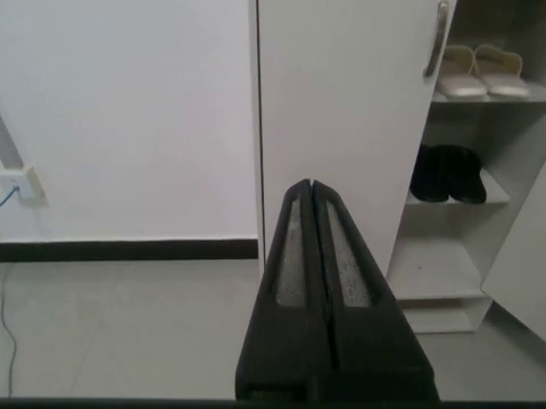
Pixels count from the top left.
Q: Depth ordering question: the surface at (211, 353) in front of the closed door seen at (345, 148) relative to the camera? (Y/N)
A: N
